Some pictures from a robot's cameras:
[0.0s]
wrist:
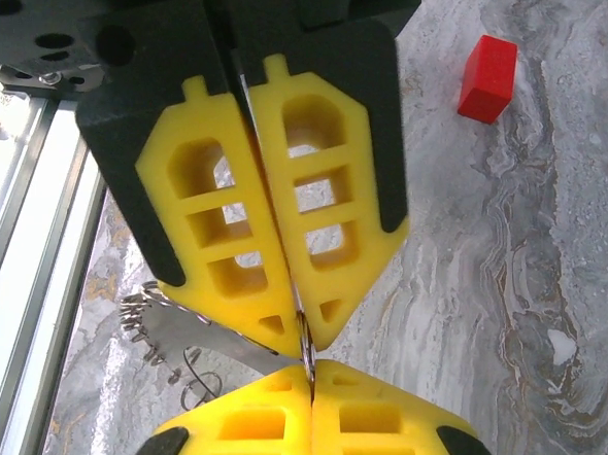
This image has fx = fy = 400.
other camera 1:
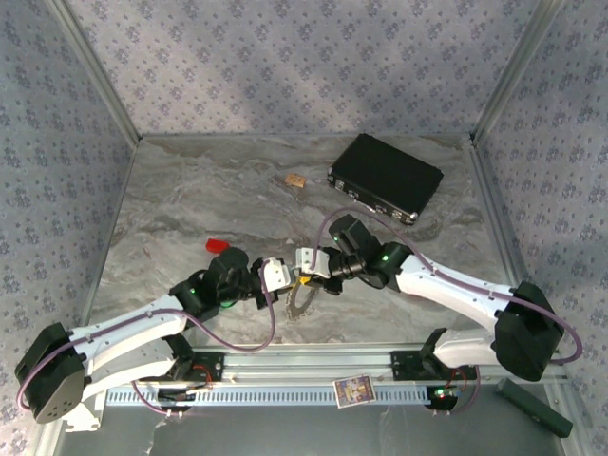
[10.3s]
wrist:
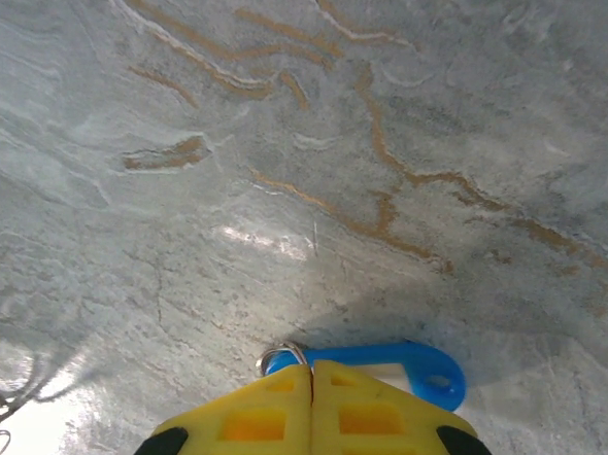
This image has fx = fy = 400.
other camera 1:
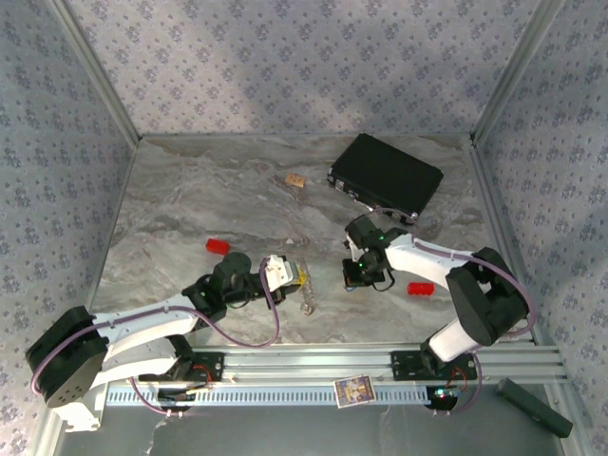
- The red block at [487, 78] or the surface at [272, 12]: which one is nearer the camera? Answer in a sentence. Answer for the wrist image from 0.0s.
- In the comparison between the red block at [487, 78] and the surface at [272, 12], the closer to the camera is the surface at [272, 12].
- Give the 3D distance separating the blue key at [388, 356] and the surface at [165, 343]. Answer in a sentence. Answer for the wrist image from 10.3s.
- The actual distance between the blue key at [388, 356] and the surface at [165, 343] is close to 6.5 centimeters.
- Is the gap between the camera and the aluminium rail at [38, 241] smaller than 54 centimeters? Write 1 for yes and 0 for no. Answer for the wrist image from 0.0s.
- 1
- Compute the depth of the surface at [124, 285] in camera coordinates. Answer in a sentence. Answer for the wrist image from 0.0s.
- The distance from the camera to the surface at [124, 285] comes out to 23.5 centimeters.
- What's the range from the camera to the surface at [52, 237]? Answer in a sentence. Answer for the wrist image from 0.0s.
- The surface at [52, 237] is at a depth of 24.3 centimeters.
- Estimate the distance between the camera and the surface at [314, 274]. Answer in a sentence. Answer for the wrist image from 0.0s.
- Looking through the camera, the surface at [314, 274] is about 8.4 centimeters away.
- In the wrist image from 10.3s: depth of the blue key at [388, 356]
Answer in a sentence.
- In camera coordinates, the blue key at [388, 356] has a depth of 9.2 centimeters.
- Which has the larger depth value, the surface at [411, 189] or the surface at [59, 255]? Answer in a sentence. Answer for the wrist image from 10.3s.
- Comparing how far the surface at [411, 189] and the surface at [59, 255] are from the camera, the farther is the surface at [59, 255].
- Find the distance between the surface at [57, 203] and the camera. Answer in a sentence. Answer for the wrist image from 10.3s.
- Along the camera's viewing axis, the surface at [57, 203] is 11.0 centimeters out.
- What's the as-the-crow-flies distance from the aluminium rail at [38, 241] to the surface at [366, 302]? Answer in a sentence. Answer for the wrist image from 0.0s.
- The surface at [366, 302] lies at a distance from the aluminium rail at [38, 241] of about 20.2 centimeters.
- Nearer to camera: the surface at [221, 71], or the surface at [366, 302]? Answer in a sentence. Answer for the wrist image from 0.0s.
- Measured from the camera, the closer of the surface at [221, 71] and the surface at [366, 302] is the surface at [221, 71].
